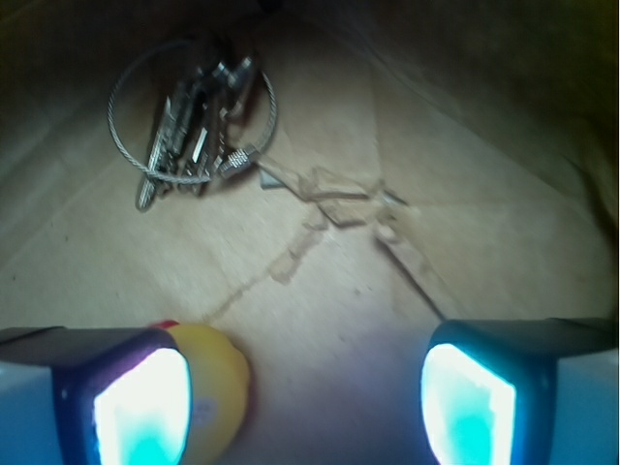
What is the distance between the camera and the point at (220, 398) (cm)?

7.5

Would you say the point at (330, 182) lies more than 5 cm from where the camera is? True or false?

true

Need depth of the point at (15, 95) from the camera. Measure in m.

0.093

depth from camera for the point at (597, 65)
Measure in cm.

7.6

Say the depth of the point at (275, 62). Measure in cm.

10.8

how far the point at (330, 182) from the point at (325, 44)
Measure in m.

0.051

